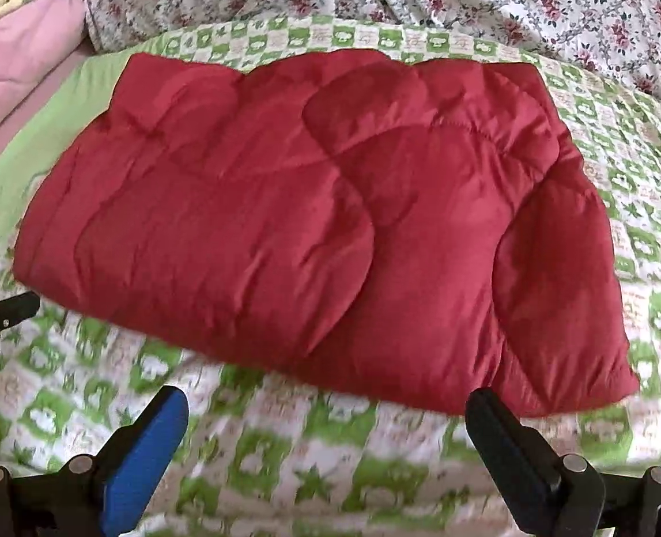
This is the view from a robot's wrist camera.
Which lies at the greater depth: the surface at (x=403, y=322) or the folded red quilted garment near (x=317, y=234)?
the folded red quilted garment near (x=317, y=234)
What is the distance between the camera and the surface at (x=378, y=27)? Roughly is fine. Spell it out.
fifty centimetres
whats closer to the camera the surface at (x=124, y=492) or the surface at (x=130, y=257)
the surface at (x=124, y=492)
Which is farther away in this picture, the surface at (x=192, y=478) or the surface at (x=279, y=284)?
the surface at (x=192, y=478)
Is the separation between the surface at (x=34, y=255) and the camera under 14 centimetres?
nope
